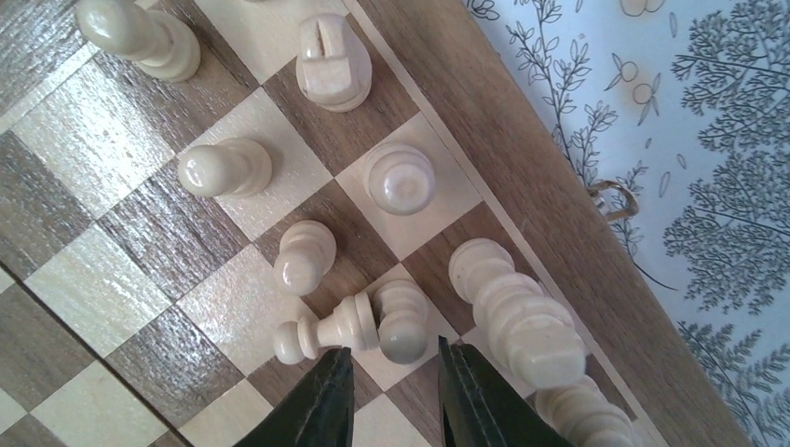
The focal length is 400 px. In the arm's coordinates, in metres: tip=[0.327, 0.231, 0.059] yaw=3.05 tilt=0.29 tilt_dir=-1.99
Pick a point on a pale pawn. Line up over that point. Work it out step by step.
Pale pawn: pixel (347, 328)
Going straight down, the gripper lands at: (404, 368)
Offset right in the image ≈ -0.015 m
Offset up in the image ≈ 0.006 m
Image right, in the arm's axes = (cos(yaw), sin(yaw)) = (cos(3.05), sin(3.05)) = (-0.996, 0.091)
Image up, in the arm's axes = (-sin(yaw), cos(yaw)) = (-0.091, -0.996)
Move = offset right × image right + offset up × image up = -0.015 × (-0.996, 0.091) + 0.006 × (-0.091, -0.996) = (0.014, -0.007) m
Target = tip + move = (0.327, 0.231) + (0.014, -0.007) = (0.341, 0.224) m
Length of the move = √(0.014² + (-0.007)²) = 0.016 m
Lined up to begin with (within 0.02 m)? 0.016 < 0.02, so yes
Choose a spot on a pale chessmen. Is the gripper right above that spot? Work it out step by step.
Pale chessmen: pixel (141, 34)
Going straight down, the gripper lands at: (404, 368)
Offset right in the image ≈ -0.052 m
Offset up in the image ≈ 0.076 m
Image right, in the arm's axes = (cos(yaw), sin(yaw)) = (cos(3.05), sin(3.05)) = (-0.996, 0.091)
Image up, in the arm's axes = (-sin(yaw), cos(yaw)) = (-0.091, -0.996)
Move = offset right × image right + offset up × image up = -0.052 × (-0.996, 0.091) + 0.076 × (-0.091, -0.996) = (0.045, -0.080) m
Target = tip + move = (0.327, 0.231) + (0.045, -0.080) = (0.372, 0.151) m
Length of the move = √(0.045² + (-0.080)²) = 0.092 m
Lined up (within 0.02 m)? 0.092 ≥ 0.02, so no
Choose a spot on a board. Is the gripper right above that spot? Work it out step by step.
Board: pixel (143, 309)
Going straight down, the gripper lands at: (404, 368)
Offset right in the image ≈ -0.074 m
Offset up in the image ≈ 0.008 m
Image right, in the arm's axes = (cos(yaw), sin(yaw)) = (cos(3.05), sin(3.05)) = (-0.996, 0.091)
Image up, in the arm's axes = (-sin(yaw), cos(yaw)) = (-0.091, -0.996)
Move = offset right × image right + offset up × image up = -0.074 × (-0.996, 0.091) + 0.008 × (-0.091, -0.996) = (0.073, -0.015) m
Target = tip + move = (0.327, 0.231) + (0.073, -0.015) = (0.400, 0.216) m
Length of the move = √(0.073² + (-0.015)²) = 0.075 m
Lined up (within 0.02 m)? 0.075 ≥ 0.02, so no
